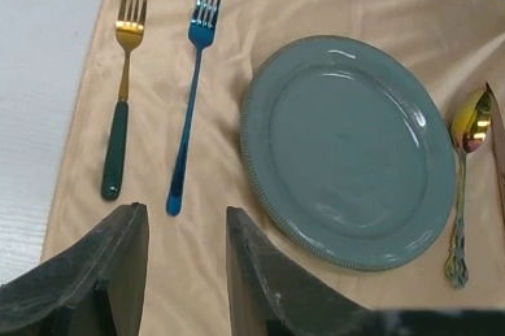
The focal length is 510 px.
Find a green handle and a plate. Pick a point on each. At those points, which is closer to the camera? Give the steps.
Green handle: pixel (113, 165), depth ≈ 38.8 cm
Plate: pixel (349, 158), depth ≈ 46.1 cm
Comparison: 38.8 < 46.1
Closer: green handle
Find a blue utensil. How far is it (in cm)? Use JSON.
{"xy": [205, 13], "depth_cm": 46.1}
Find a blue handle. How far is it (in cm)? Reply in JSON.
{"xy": [177, 184], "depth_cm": 40.4}
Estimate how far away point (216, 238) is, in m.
0.404
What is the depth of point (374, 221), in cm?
44.6
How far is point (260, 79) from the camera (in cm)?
44.6
